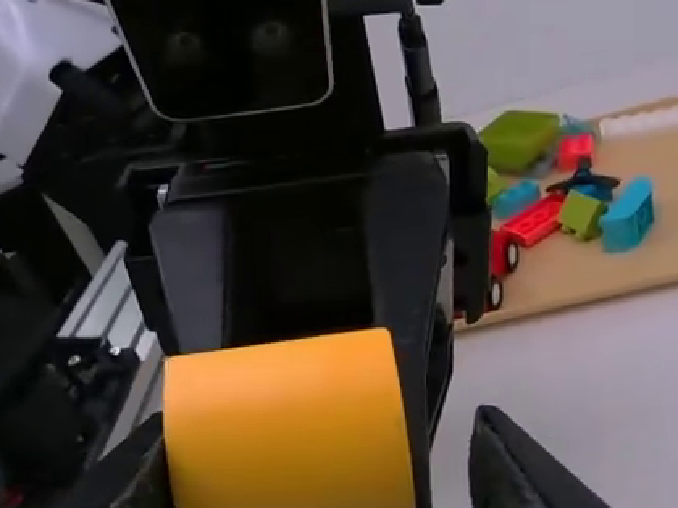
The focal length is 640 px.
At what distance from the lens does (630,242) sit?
492 millimetres

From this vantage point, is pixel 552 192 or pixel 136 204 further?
pixel 552 192

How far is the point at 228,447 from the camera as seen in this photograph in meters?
0.084

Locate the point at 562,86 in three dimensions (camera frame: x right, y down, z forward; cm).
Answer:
(27.8, -21.0, 78.2)

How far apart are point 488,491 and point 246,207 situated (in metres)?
0.095

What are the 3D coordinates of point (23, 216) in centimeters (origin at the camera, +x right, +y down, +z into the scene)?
(-67.7, -8.0, 133.4)

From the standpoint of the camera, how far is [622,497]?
1.143 feet

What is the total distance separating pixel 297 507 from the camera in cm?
8.5

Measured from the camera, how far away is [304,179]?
0.523ft

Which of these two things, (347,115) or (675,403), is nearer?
(347,115)

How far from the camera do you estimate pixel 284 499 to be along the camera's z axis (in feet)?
0.279

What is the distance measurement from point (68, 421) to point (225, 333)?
0.355 meters

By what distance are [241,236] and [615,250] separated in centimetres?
41.7

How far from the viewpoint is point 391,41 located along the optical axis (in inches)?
28.52

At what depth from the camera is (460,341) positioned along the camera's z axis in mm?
482

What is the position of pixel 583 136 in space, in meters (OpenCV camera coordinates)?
(0.241, -0.117, 0.623)

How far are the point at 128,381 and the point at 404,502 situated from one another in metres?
0.462

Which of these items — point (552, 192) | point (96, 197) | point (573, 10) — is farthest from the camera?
point (573, 10)

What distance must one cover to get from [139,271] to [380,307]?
0.079 meters

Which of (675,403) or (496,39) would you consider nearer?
(675,403)

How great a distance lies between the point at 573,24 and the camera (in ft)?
2.424

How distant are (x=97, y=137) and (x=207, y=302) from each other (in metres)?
0.146

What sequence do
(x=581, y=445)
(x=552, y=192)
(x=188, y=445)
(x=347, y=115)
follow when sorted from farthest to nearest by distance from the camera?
1. (x=552, y=192)
2. (x=581, y=445)
3. (x=347, y=115)
4. (x=188, y=445)
